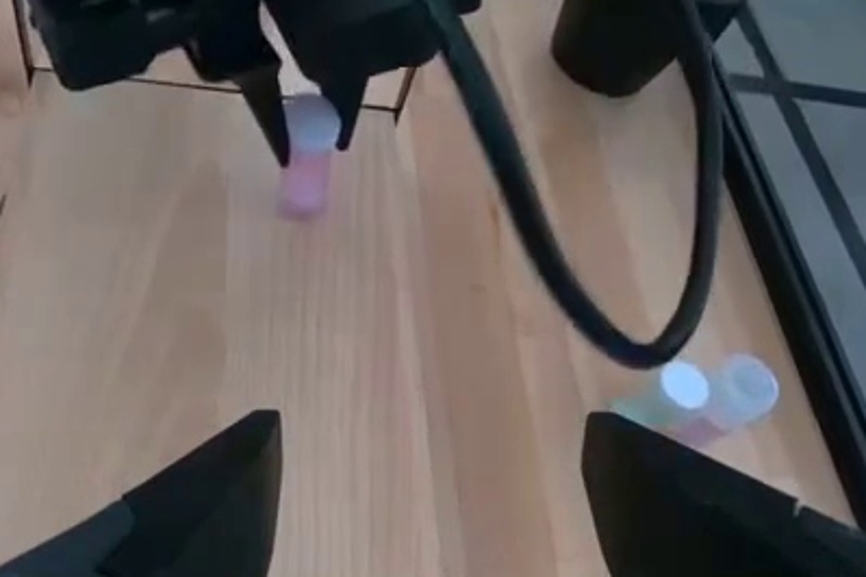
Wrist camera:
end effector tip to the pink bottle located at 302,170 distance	25.3 centimeters.
